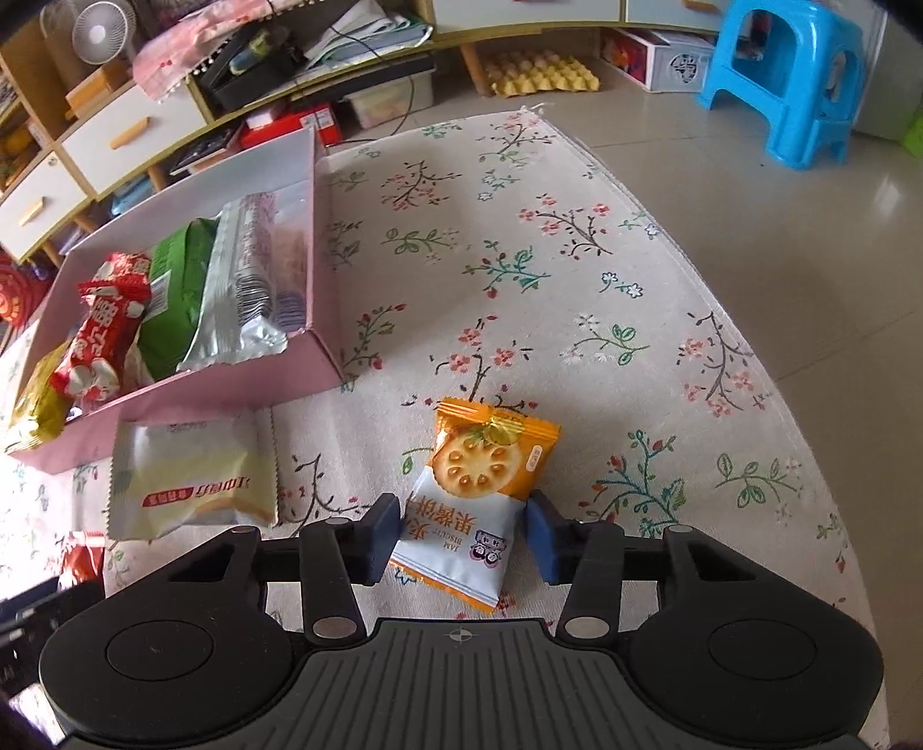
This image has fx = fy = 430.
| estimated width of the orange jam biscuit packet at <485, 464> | 1.3 inches |
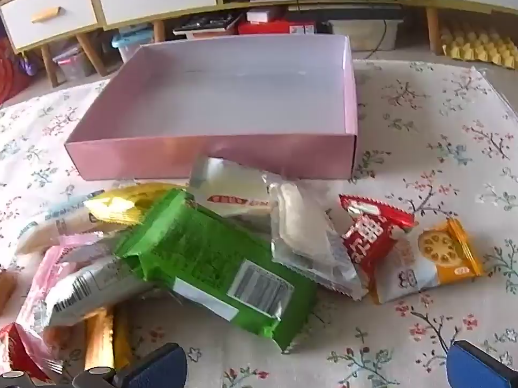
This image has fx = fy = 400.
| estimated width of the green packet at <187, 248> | 1.8 inches |
